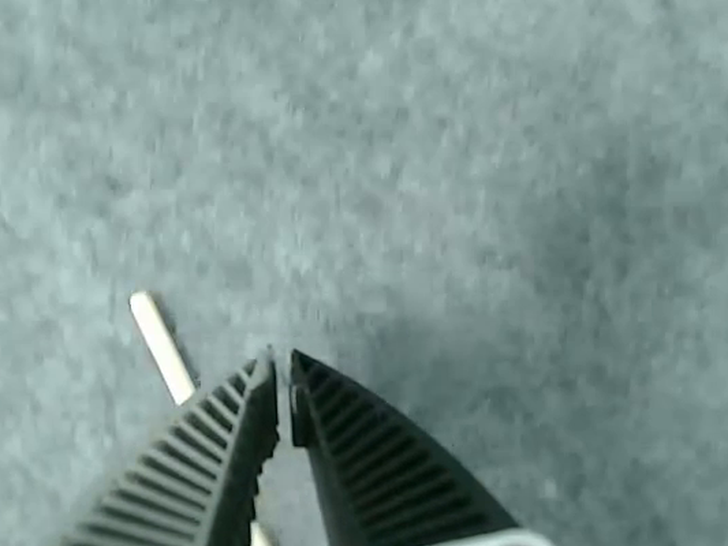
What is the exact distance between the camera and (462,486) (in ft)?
0.299

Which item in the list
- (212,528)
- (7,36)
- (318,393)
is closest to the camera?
(212,528)

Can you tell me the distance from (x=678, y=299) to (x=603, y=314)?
0.021 meters

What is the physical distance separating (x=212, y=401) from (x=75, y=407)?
6.8 cm

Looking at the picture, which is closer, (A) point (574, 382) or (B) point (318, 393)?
(B) point (318, 393)

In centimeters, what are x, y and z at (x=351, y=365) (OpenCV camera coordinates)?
(-0.3, 2.5, 16.4)

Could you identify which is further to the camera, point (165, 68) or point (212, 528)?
point (165, 68)

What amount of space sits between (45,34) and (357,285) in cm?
10.2

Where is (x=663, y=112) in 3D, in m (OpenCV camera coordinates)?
(0.080, -0.043, 0.170)

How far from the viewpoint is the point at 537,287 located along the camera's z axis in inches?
6.60

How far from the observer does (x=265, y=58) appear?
0.529ft

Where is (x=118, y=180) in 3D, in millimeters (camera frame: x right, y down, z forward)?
(-63, -24, 158)

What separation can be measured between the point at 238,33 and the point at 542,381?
0.400ft

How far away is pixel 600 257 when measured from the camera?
0.554 ft

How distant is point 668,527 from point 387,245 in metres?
0.110

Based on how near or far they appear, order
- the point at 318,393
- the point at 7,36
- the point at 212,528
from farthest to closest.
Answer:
the point at 7,36 > the point at 318,393 > the point at 212,528

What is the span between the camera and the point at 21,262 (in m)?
0.156

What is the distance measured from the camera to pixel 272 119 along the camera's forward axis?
16.1cm

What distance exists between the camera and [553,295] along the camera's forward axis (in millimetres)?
168

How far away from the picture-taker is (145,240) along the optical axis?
0.159 meters

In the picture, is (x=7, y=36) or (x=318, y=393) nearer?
(x=318, y=393)

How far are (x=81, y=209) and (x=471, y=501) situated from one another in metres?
0.122

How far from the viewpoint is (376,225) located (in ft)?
0.538
